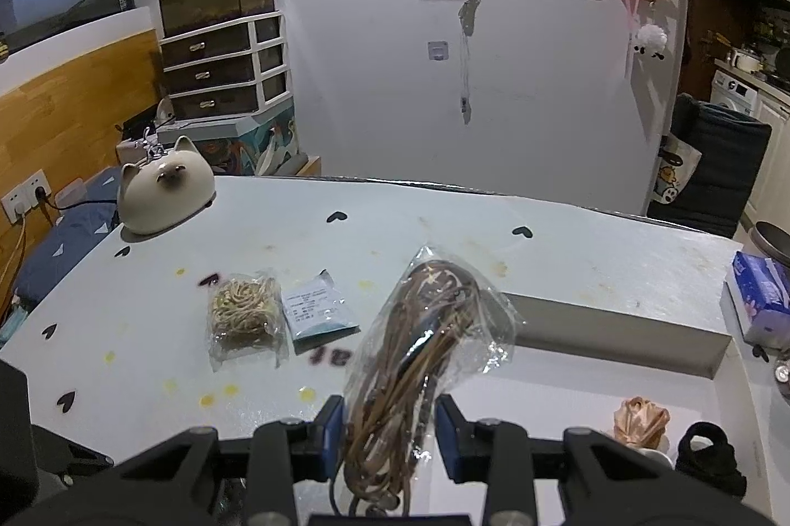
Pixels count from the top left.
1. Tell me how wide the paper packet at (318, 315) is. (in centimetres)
Around 6.7 centimetres.
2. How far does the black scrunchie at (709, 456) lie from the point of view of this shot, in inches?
Around 9.5 inches.
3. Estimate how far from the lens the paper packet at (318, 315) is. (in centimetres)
Around 41.6 centimetres.
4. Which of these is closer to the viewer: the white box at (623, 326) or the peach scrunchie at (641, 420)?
The peach scrunchie.
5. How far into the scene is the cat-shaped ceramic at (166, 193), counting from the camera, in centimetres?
Around 56.0 centimetres.
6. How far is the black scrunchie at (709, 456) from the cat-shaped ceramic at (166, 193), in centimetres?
Around 74.7 centimetres.
